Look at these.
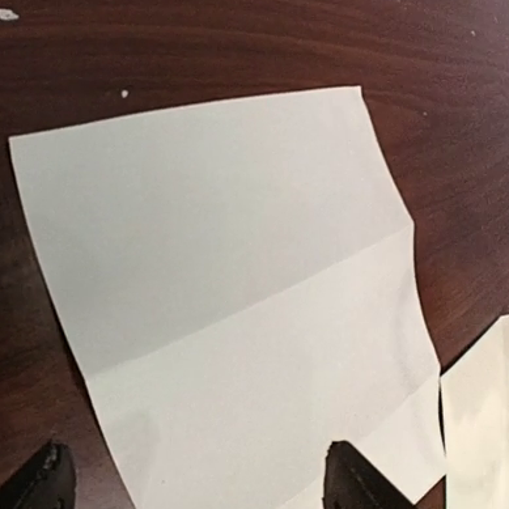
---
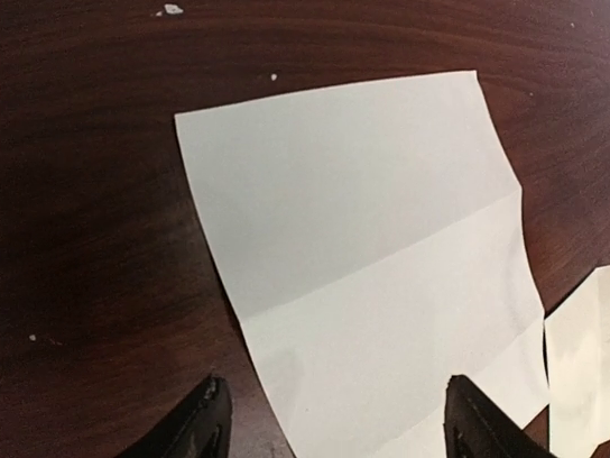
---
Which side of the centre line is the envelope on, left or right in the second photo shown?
Right

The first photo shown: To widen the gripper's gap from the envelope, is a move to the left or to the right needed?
Left

